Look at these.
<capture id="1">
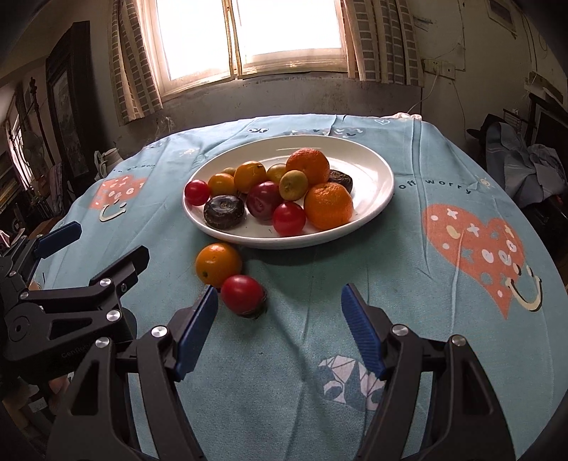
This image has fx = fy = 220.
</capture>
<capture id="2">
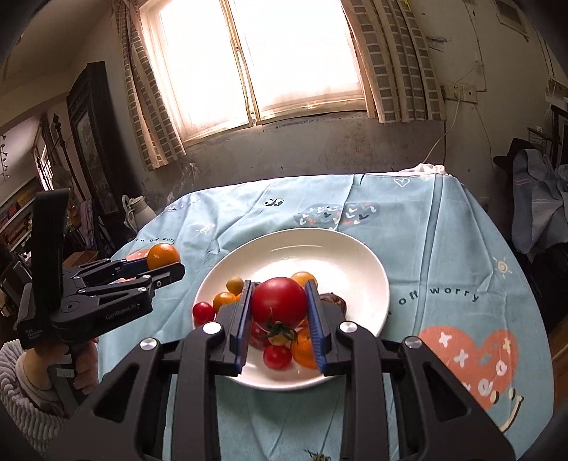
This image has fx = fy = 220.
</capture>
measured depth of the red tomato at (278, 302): 10.4 centimetres
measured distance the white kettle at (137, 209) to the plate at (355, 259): 109.9 centimetres
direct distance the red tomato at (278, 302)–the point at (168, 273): 13.1 centimetres
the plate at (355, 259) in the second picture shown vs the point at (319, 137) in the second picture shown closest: The plate at (355, 259) in the second picture shown
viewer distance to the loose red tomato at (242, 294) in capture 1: 14.5 centimetres
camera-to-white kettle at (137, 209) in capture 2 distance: 96.5 centimetres
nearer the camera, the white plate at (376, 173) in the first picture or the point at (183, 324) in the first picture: The point at (183, 324) in the first picture
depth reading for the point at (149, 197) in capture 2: 148.3 centimetres
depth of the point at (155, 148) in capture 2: 102.2 centimetres
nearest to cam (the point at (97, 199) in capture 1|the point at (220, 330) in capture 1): The point at (220, 330) in capture 1
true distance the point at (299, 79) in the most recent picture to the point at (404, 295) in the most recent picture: 99.3 centimetres
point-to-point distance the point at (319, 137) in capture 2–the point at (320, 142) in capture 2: 1.8 centimetres
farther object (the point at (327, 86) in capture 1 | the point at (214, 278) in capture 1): The point at (327, 86) in capture 1
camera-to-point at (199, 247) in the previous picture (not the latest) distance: 21.6 centimetres
